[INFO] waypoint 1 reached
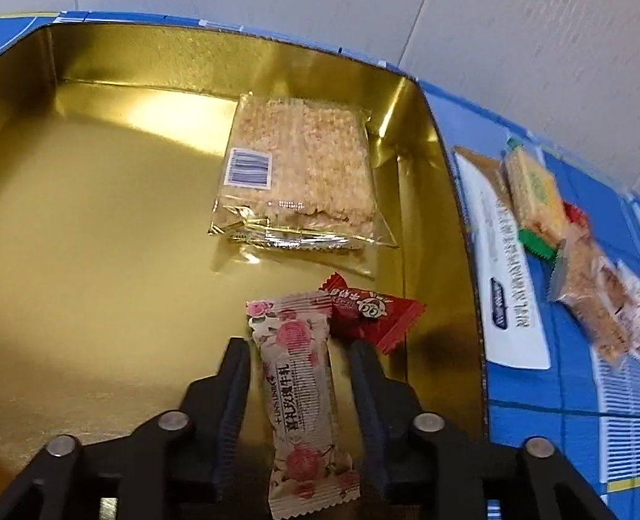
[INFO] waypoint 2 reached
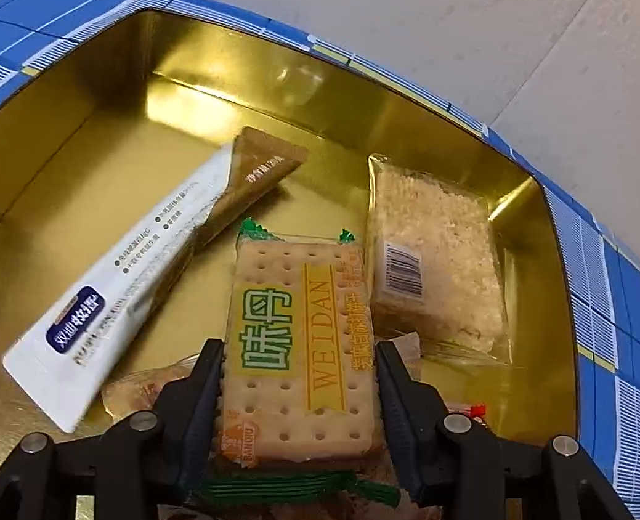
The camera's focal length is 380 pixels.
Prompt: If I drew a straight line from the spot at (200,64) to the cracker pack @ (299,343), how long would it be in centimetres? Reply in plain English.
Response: The segment joining the spot at (200,64) and the cracker pack @ (299,343) has a length of 18.2 cm.

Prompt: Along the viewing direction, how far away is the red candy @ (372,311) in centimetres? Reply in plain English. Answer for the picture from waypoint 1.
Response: Along the camera's viewing axis, the red candy @ (372,311) is 14.1 cm out.

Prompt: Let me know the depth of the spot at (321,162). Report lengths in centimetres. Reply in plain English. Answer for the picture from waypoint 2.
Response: Relative to the camera, the spot at (321,162) sits at a depth of 21.7 cm.

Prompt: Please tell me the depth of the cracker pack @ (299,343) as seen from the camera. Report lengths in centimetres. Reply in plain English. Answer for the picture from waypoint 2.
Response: The estimated depth of the cracker pack @ (299,343) from the camera is 10.6 cm.

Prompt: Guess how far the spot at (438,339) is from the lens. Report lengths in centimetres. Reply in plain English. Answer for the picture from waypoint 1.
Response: The scene depth at the spot at (438,339) is 13.7 cm.

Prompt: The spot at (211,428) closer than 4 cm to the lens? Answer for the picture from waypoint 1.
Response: Nope.

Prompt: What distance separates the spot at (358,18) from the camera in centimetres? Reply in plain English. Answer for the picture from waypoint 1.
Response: From the look of it, the spot at (358,18) is 31.6 cm from the camera.

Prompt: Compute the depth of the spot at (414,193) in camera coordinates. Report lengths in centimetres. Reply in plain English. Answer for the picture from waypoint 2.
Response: The spot at (414,193) is at a depth of 19.3 cm.

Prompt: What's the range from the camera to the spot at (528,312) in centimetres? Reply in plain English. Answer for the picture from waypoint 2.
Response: From where the picture was taken, the spot at (528,312) is about 18.5 cm away.

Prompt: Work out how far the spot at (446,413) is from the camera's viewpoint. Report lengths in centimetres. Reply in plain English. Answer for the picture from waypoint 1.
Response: The distance between the camera and the spot at (446,413) comes out to 11.8 cm.

